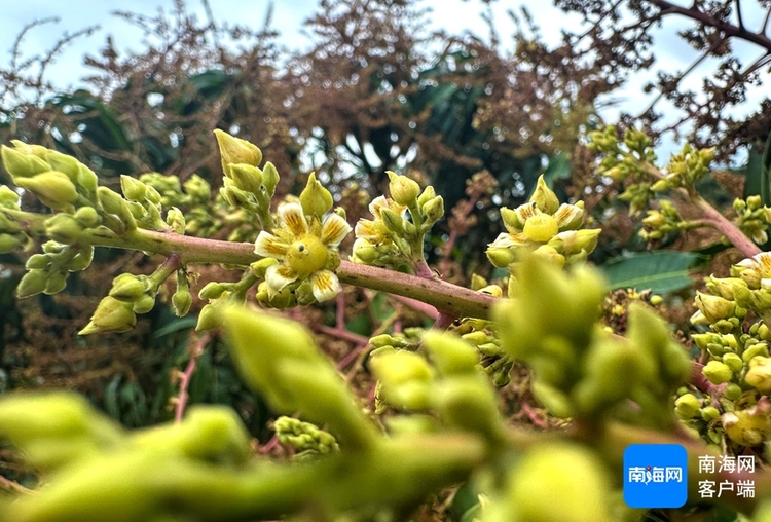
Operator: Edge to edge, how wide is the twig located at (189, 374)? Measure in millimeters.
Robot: 2
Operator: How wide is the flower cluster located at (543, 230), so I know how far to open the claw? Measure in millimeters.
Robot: 11
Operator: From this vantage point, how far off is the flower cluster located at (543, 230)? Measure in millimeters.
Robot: 97
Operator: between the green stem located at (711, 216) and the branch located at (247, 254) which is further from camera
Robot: green stem
